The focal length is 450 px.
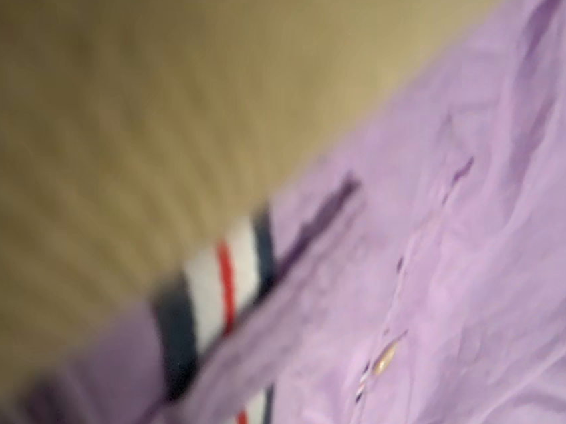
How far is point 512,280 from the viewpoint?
209 millimetres

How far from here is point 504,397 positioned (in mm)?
235

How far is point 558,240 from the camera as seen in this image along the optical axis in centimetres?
20.6

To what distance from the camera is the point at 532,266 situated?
20.8 cm

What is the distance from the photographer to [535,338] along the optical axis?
227mm
